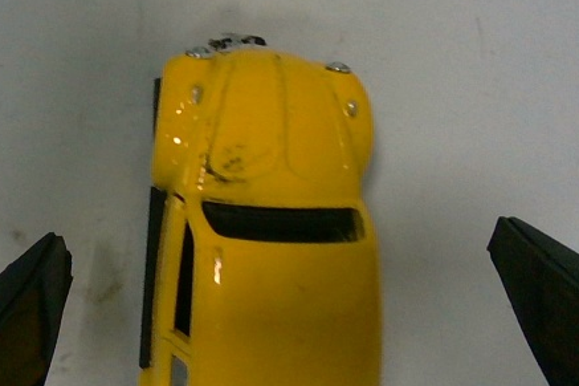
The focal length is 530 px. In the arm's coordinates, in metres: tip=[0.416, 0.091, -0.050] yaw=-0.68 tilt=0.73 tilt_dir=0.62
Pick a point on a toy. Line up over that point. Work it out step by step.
Toy: pixel (261, 273)
Spot straight below the gripper: (256, 237)
Offset right in the image ≈ -0.001 m
Offset up in the image ≈ -0.006 m
Image right, in the arm's axes = (cos(yaw), sin(yaw)) = (cos(-0.68), sin(-0.68)) = (0.778, -0.629)
Image up, in the arm's axes = (-sin(yaw), cos(yaw)) = (0.629, 0.778)
Move = offset right · image right + offset up · image up = -0.001 · (0.778, -0.629) + (-0.006) · (0.629, 0.778) = (-0.005, -0.004) m
Goal = tip + move = (0.416, 0.091) + (-0.005, -0.004) = (0.411, 0.087) m
Length of the move = √((-0.005)² + (-0.004)²) = 0.006 m
Lined up already (within 0.02 m)? 0.006 < 0.02, so yes
